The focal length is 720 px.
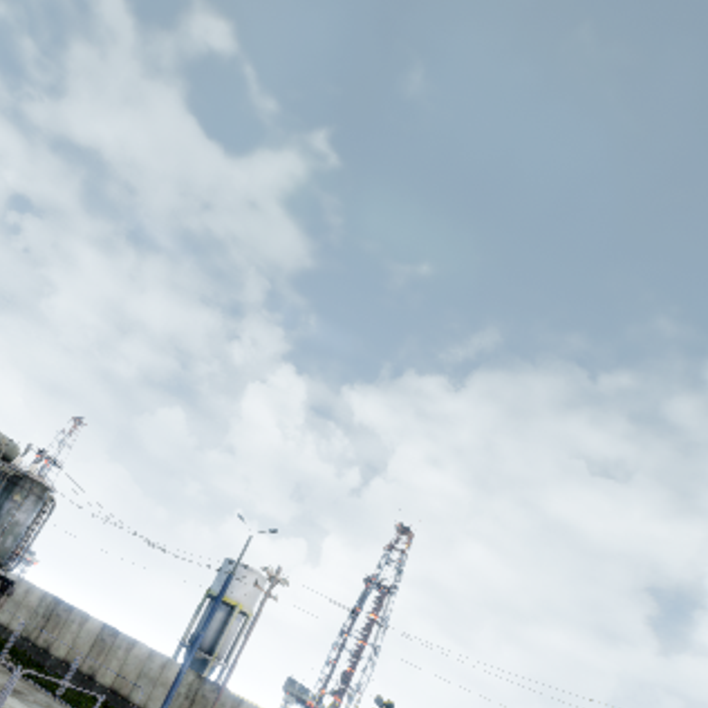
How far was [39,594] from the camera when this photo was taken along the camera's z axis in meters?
41.3

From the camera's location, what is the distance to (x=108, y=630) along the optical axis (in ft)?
128

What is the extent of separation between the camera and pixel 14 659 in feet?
120

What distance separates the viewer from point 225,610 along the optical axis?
5695 centimetres

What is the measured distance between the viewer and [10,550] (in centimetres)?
1980

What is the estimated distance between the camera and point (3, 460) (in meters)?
22.3

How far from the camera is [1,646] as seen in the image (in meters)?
37.6
